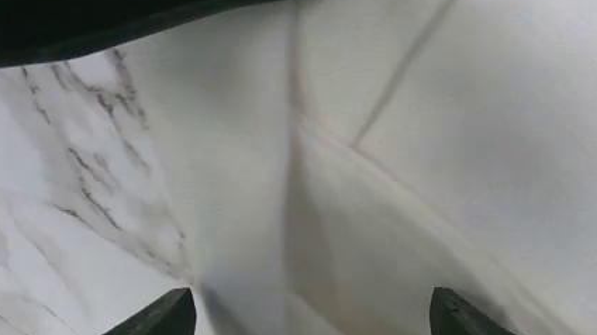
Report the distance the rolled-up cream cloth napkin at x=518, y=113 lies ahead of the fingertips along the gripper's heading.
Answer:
1 inch
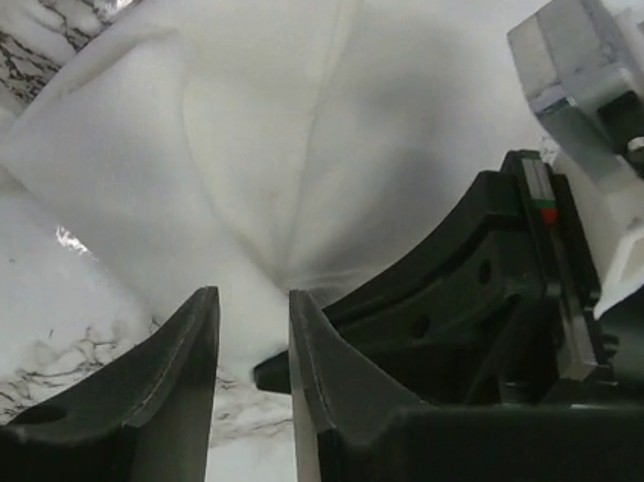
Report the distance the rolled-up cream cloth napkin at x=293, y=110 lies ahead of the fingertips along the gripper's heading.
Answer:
4 inches
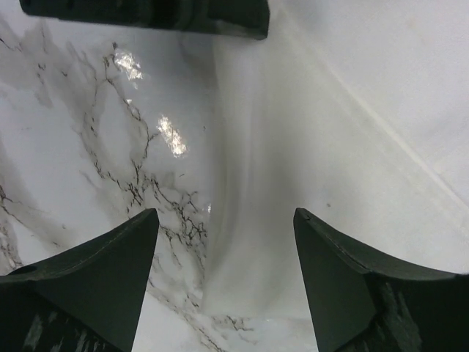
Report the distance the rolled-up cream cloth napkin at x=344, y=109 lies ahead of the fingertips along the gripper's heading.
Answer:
2 inches
